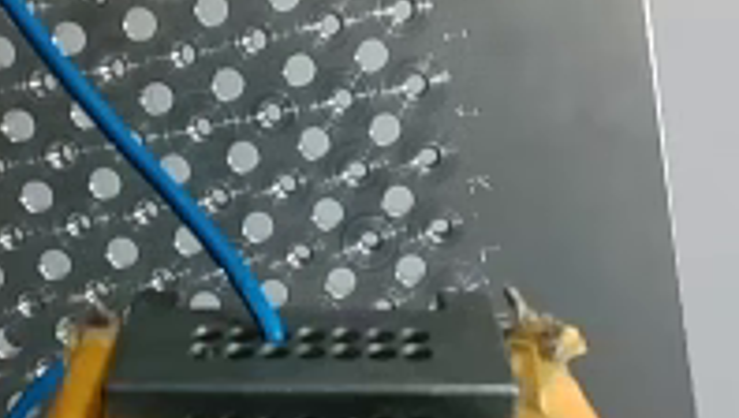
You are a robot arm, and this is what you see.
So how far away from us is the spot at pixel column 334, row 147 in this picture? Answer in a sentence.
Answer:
The spot at pixel column 334, row 147 has a depth from the camera of 312 mm.
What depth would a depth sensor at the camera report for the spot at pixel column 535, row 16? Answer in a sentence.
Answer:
The picture puts the spot at pixel column 535, row 16 at a depth of 306 mm.
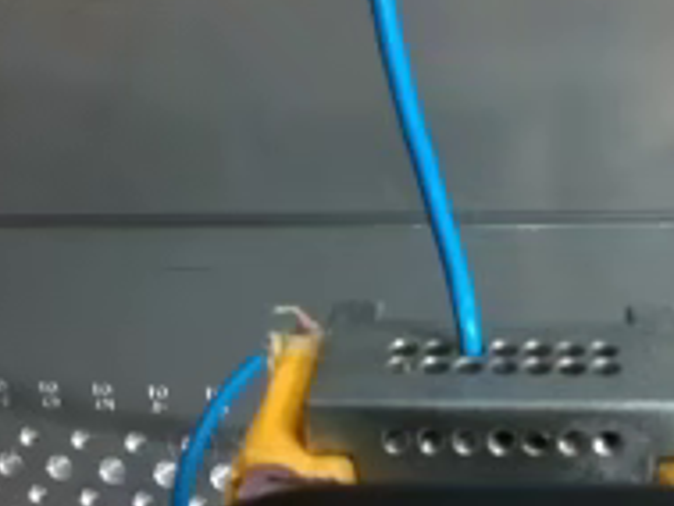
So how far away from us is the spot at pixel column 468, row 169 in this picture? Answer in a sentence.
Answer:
The spot at pixel column 468, row 169 has a depth from the camera of 284 mm.
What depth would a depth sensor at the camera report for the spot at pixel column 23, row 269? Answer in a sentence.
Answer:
The picture puts the spot at pixel column 23, row 269 at a depth of 353 mm.
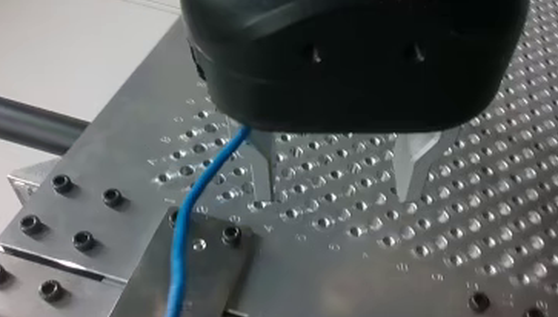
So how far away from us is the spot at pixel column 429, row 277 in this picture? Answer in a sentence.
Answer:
The spot at pixel column 429, row 277 has a depth from the camera of 262 mm.
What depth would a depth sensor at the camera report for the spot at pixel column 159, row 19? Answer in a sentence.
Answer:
The picture puts the spot at pixel column 159, row 19 at a depth of 1599 mm.
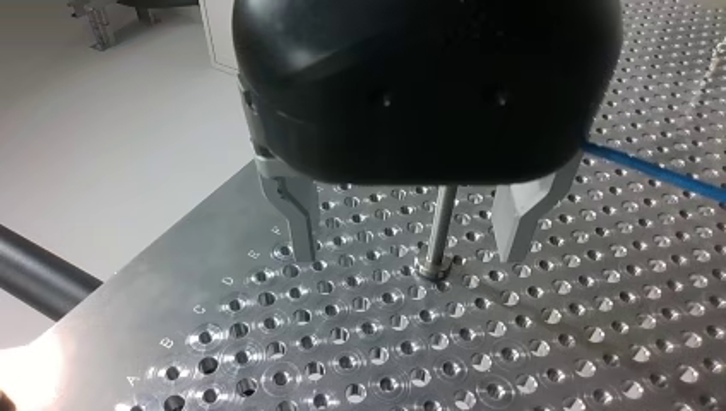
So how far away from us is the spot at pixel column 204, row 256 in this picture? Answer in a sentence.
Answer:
The spot at pixel column 204, row 256 has a depth from the camera of 267 mm.
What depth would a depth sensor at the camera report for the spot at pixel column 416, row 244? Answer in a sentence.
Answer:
The picture puts the spot at pixel column 416, row 244 at a depth of 279 mm.
